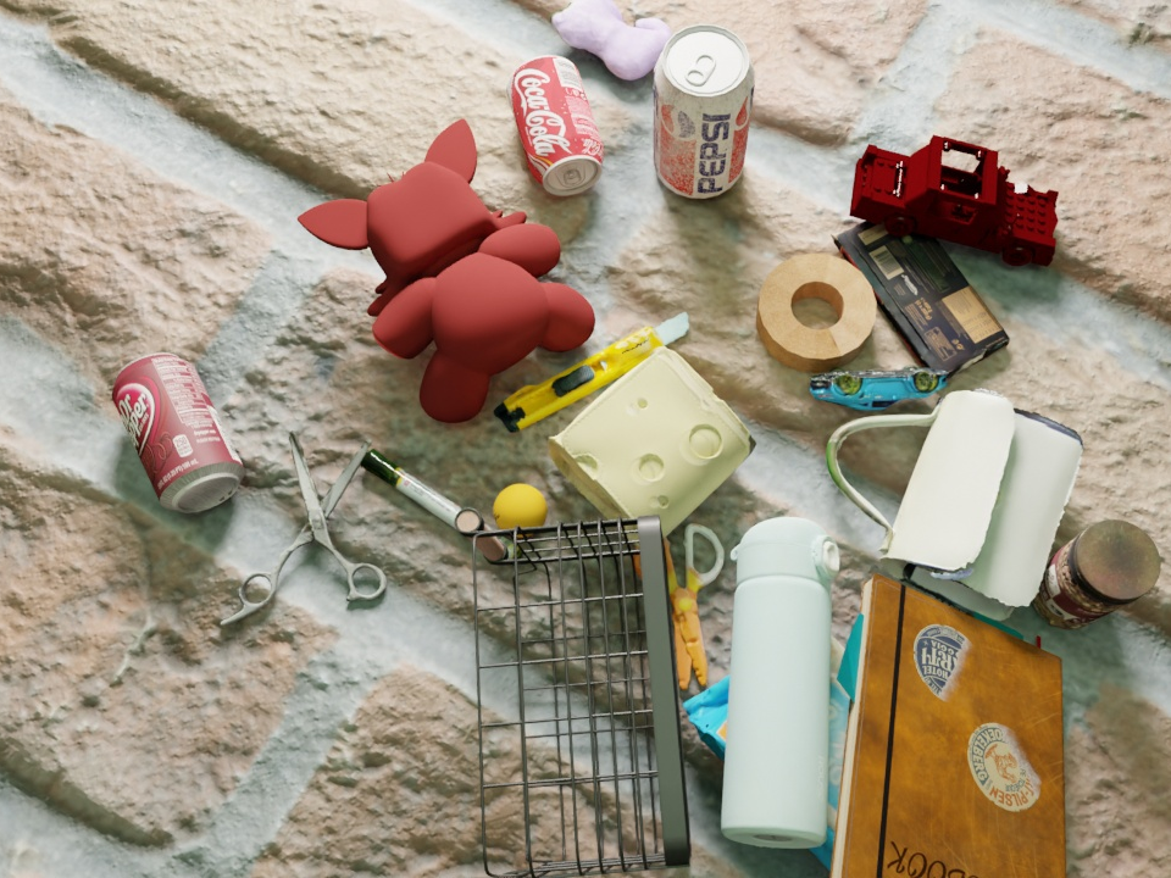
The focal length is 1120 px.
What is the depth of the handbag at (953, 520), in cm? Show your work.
Edge pixels: (832, 434), (1055, 538)
Real size across the line of sight ≈ 18.2 cm
Size in pixels = √((1055 − 832)² + (538 − 434)²) = 246 px
Depth = focal length × real size / size in pixels = 1120 × 18.2 / 246 = 82.9 cm
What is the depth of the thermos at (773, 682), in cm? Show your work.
Edge pixels: (787, 516), (773, 849)
Real size across the line of sight ≈ 21.6 cm
Size in pixels = √((787 − 773)² + (849 − 516)²) = 333 px
Depth = focal length × real size / size in pixels = 1120 × 21.6 / 333 = 72.6 cm
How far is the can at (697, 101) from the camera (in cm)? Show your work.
Edge pixels: (704, 25), (704, 199)
Real size across the line of sight ≈ 14.0 cm
Size in pixels = 199 − 25 = 174 px
Depth = focal length × real size / size in pixels = 1120 × 14.0 / 174 = 90.1 cm
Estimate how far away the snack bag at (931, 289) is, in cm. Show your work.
Edge pixels: (865, 222), (970, 365)
Real size across the line of sight ≈ 14.5 cm
Size in pixels = √((970 − 865)² + (365 − 222)²) = 177 px
Depth = focal length × real size / size in pixels = 1120 × 14.5 / 177 = 91.8 cm
